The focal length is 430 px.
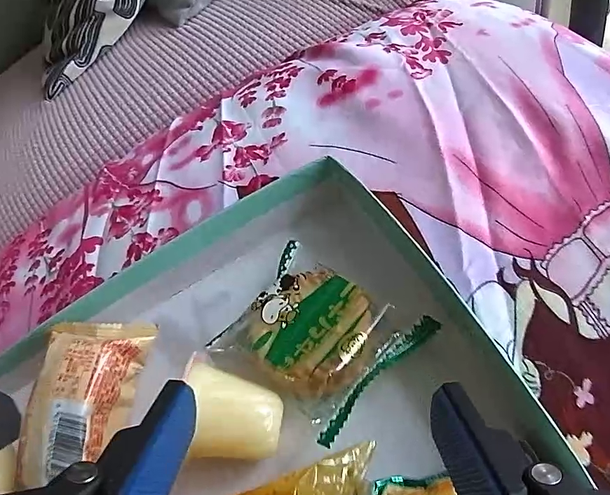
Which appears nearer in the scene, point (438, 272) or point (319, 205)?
point (438, 272)

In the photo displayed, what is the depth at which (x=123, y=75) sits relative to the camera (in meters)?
0.369

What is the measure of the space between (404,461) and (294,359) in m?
0.058

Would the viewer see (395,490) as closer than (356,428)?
Yes

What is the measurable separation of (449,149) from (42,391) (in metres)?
0.240

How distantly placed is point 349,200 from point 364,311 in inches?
2.53

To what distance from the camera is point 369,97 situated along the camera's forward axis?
0.873 feet

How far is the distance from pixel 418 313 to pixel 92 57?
418mm

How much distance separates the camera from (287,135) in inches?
10.61

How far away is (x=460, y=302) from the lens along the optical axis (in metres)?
0.149

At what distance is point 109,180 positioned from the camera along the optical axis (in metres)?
0.297

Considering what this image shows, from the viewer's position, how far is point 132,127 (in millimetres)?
331

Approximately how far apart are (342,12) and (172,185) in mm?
240

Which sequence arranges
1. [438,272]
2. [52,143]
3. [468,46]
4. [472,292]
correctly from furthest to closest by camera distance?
[52,143] → [468,46] → [472,292] → [438,272]

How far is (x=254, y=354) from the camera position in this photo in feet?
0.542

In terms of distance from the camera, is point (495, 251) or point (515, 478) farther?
point (495, 251)

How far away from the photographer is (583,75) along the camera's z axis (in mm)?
234

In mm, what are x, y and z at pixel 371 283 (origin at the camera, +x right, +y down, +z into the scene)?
(30, 16, 190)

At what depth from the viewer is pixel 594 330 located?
0.493 ft

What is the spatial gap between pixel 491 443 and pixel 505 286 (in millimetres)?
110

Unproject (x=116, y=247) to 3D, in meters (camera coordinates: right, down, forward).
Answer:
(-0.119, -0.001, 0.253)

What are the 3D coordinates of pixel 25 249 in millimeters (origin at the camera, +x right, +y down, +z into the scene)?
(-219, -1, 288)

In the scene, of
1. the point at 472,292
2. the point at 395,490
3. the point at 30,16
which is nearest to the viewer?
the point at 395,490
